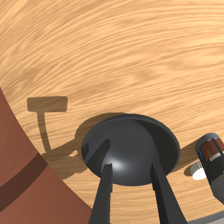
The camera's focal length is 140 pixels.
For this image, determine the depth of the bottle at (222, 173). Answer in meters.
Around 0.128 m.
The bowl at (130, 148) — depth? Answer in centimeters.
Around 23.2 cm.
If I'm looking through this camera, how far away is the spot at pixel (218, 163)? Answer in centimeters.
Around 14.4 cm.
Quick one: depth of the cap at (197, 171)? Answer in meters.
Around 0.221 m.
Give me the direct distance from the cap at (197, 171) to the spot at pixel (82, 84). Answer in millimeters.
Around 266 mm.
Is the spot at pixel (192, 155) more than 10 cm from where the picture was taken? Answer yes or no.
Yes.
